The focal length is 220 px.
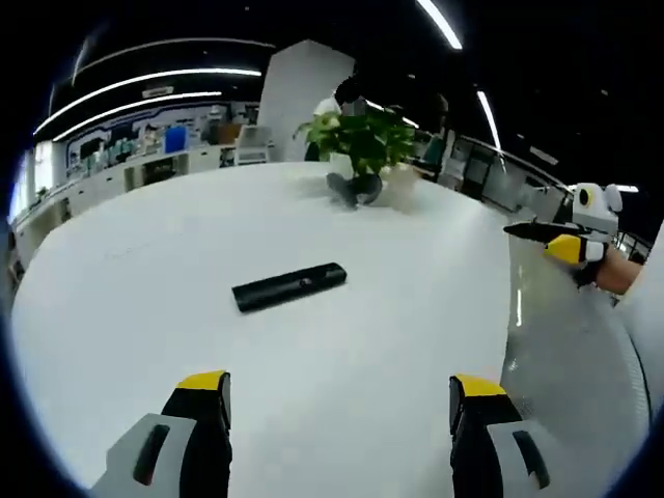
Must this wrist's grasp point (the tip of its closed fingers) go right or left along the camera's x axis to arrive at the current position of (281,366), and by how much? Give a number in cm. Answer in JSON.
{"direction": "left", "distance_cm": 5.6}

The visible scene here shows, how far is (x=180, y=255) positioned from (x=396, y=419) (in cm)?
37.5

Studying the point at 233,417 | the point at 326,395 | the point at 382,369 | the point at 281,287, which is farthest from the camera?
the point at 281,287

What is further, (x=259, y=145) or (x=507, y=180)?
(x=507, y=180)

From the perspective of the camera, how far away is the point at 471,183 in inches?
159.31

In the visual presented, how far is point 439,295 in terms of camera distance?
0.319 metres

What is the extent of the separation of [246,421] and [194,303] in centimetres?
15.9

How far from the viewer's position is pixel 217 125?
2109mm

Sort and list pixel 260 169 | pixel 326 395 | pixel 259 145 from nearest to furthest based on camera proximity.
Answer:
1. pixel 326 395
2. pixel 260 169
3. pixel 259 145

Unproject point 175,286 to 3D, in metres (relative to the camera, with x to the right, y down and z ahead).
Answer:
(-0.228, 0.029, 0.235)

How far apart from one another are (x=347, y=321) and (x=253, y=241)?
0.726 feet

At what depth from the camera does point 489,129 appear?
2915 millimetres

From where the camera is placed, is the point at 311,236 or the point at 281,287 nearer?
the point at 281,287

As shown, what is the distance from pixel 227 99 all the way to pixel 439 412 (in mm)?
5072

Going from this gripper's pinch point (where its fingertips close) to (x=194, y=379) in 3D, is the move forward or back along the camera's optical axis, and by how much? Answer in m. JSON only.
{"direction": "back", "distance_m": 0.043}

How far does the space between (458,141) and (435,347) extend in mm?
5154

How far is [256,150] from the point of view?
2.191m

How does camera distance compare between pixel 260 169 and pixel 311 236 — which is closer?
pixel 311 236

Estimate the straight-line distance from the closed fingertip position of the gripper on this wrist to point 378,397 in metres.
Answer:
0.095

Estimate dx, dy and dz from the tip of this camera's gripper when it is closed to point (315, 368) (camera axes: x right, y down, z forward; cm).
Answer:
(-2.3, 4.8, 6.8)

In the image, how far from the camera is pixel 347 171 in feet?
2.097

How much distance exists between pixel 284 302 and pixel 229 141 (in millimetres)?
2786

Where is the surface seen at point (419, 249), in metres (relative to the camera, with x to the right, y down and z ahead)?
(0.160, -0.033, 0.437)

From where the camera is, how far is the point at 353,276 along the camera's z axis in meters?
0.325

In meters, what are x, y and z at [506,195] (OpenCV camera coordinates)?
(3.484, -1.484, 3.536)

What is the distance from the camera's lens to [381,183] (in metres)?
0.601

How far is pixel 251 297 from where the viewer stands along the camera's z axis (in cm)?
23.7
